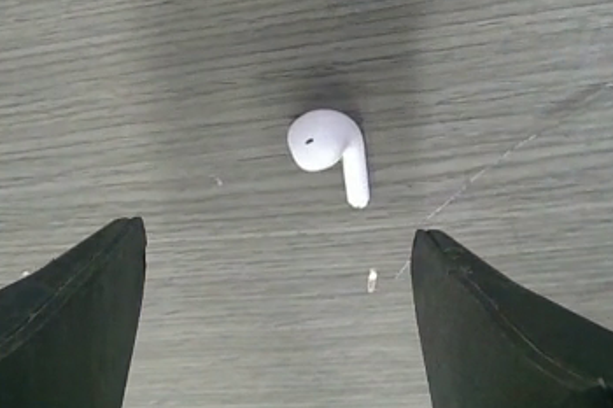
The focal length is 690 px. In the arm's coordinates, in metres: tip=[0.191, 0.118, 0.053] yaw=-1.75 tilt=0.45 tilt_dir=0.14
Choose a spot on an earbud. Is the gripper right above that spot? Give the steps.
Earbud: pixel (326, 137)
Spot straight below the gripper: (298, 173)
Error right in the image ≈ 0.007 m
Error up in the image ≈ 0.010 m
Image right, in the arm's axes = (cos(yaw), sin(yaw)) = (cos(-1.75), sin(-1.75)) = (-0.178, -0.984)
Image up, in the arm's axes = (-sin(yaw), cos(yaw)) = (0.984, -0.178)
Move = error right × image right + error up × image up = 0.007 × (-0.178, -0.984) + 0.010 × (0.984, -0.178) = (0.009, -0.009) m
Goal = tip + move = (0.191, 0.118) + (0.009, -0.009) = (0.200, 0.109) m
Distance to move = √(0.009² + (-0.009)²) = 0.013 m
Lined up (within 0.02 m)? 0.013 < 0.02, so yes
